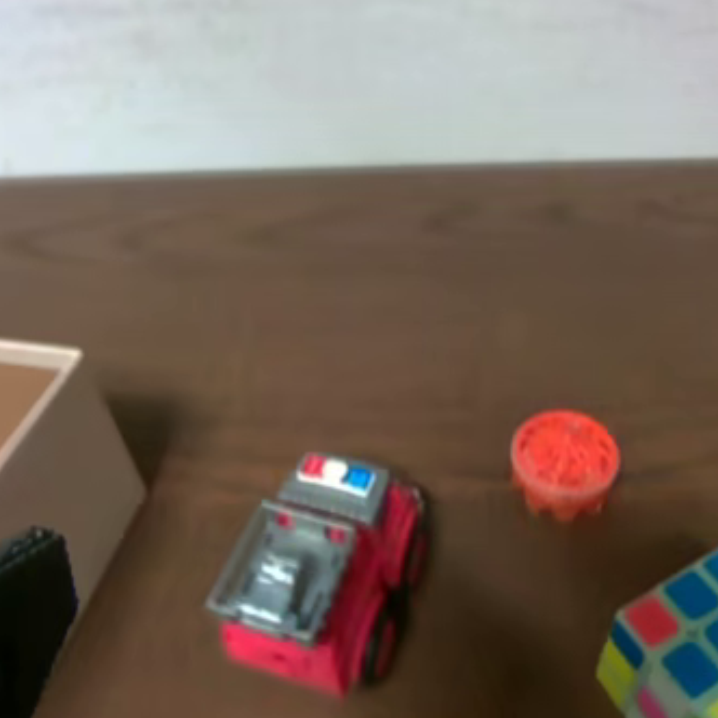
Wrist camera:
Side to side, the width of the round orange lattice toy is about 5.0 cm.
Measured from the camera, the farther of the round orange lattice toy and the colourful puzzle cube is the round orange lattice toy.
